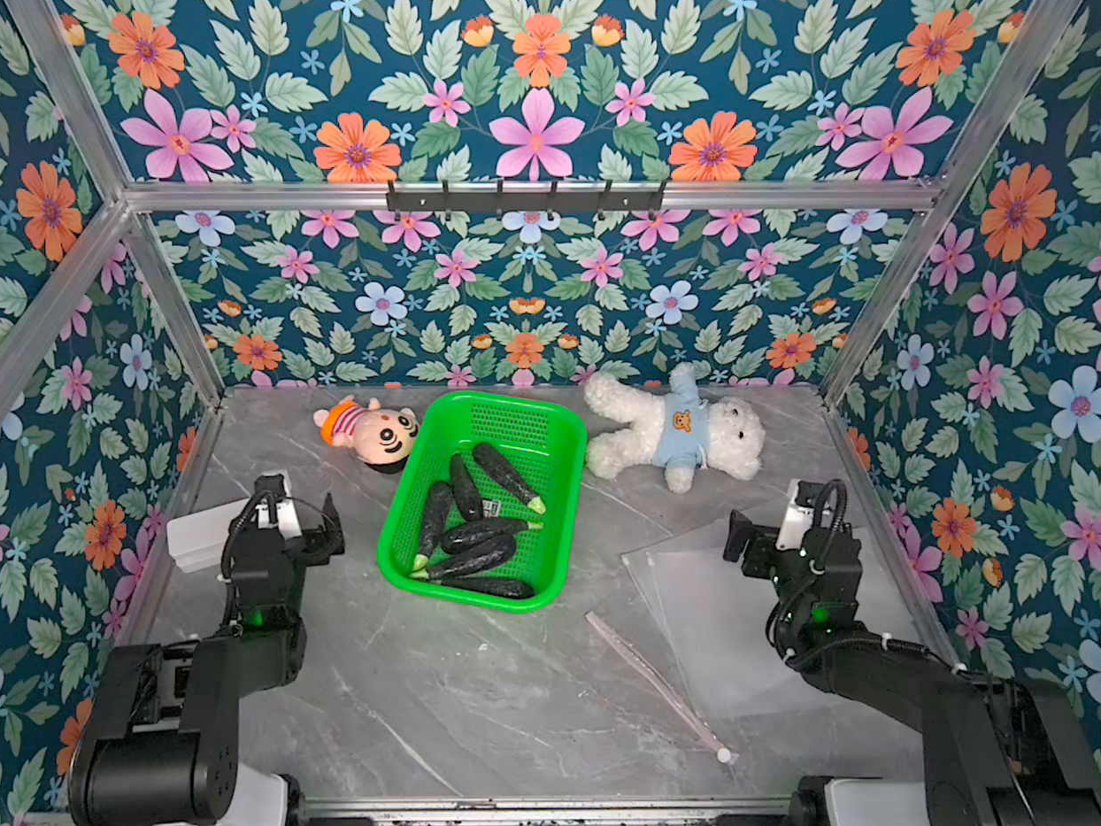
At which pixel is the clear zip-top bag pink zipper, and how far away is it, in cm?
(676, 698), 86.1 cm
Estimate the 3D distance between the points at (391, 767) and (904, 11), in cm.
111.7
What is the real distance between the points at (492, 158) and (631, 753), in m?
0.826
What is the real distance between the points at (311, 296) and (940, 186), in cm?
97.1
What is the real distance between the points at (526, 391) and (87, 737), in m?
0.906
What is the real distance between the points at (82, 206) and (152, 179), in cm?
10.4
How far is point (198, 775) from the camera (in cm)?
43.9
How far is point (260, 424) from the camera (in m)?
1.181
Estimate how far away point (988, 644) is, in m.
0.903
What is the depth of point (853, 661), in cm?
62.0
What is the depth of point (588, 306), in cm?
112.9
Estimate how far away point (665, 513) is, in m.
1.055
